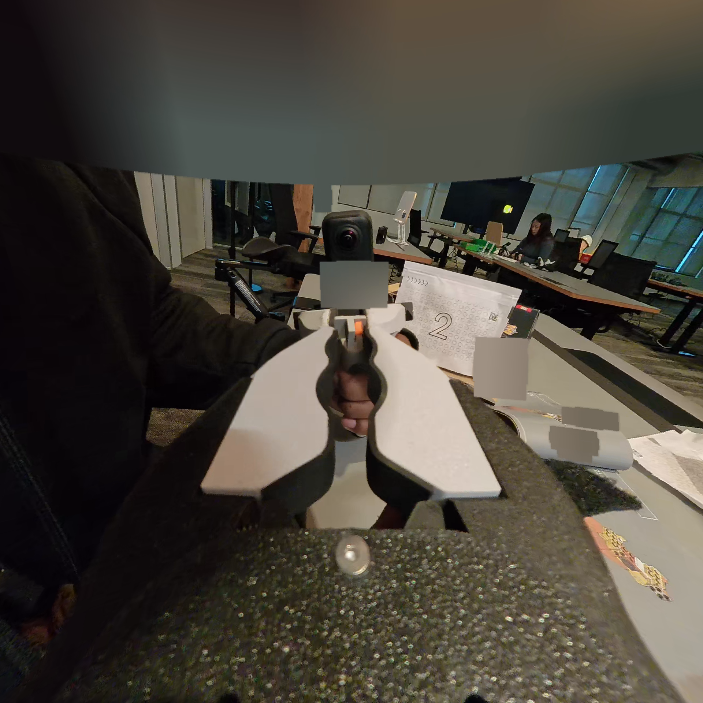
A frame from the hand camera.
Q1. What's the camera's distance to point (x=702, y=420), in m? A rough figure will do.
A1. 0.49 meters.

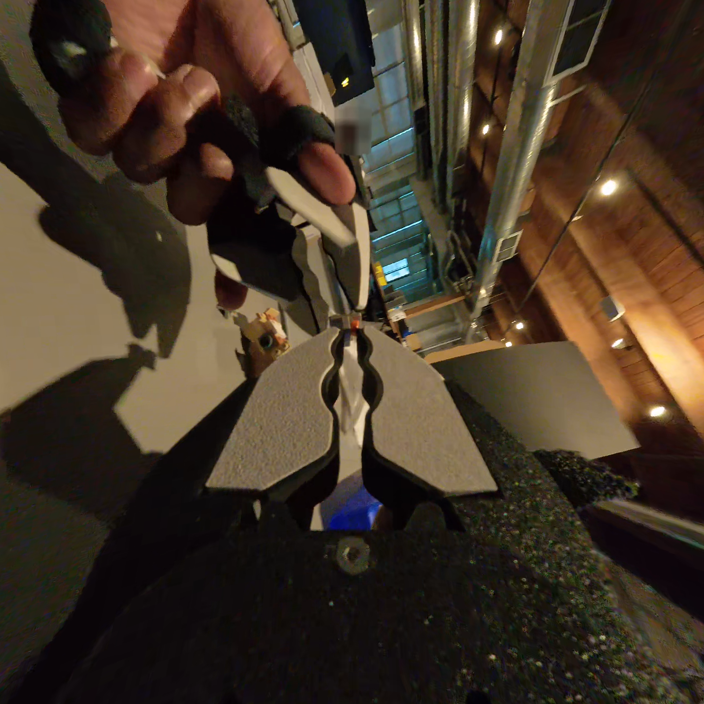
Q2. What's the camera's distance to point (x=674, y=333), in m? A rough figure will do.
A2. 2.89 meters.

